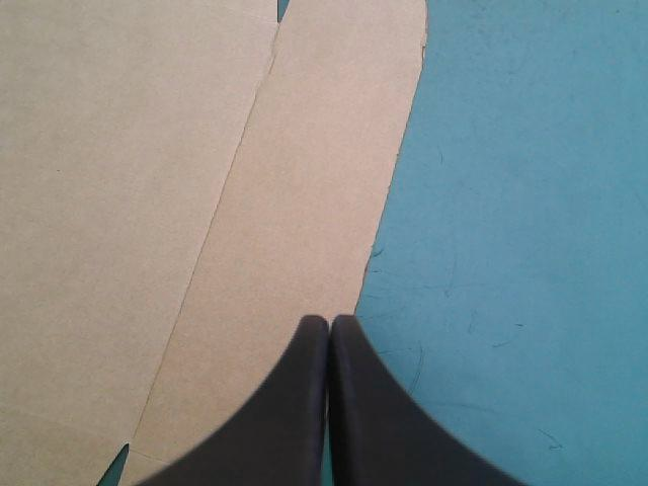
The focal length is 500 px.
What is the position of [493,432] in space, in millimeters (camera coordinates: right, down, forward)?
(92, 115, 271)

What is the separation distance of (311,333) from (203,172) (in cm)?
22.3

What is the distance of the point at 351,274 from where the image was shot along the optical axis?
293 millimetres

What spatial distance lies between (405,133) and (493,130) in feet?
0.179

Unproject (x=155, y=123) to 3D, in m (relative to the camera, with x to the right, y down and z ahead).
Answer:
(-0.106, -0.061, 0.319)

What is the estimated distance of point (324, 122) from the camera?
0.318 meters

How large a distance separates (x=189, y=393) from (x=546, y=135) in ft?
0.854

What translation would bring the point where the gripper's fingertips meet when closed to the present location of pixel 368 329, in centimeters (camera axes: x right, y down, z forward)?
(2.4, 3.1, 16.4)

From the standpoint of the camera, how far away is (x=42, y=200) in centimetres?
30.8

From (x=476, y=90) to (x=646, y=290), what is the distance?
0.153 m

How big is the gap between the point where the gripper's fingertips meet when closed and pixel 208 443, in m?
0.056

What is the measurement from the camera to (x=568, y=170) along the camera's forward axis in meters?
0.305

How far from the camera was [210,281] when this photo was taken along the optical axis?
29.4 cm

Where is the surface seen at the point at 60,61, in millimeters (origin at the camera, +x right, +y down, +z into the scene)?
(-172, -104, 331)

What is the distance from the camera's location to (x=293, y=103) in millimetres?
321

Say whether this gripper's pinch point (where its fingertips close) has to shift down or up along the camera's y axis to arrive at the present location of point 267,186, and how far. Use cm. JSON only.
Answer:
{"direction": "up", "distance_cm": 5.2}

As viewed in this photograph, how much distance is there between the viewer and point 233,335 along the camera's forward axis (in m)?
0.286

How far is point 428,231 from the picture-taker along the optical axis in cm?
29.9

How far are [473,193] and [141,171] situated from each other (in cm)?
20.4

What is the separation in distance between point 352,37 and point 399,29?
0.031 meters

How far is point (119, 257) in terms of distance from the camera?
0.298m

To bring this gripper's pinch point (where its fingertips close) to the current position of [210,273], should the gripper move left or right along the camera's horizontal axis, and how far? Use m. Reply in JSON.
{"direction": "left", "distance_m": 0.068}
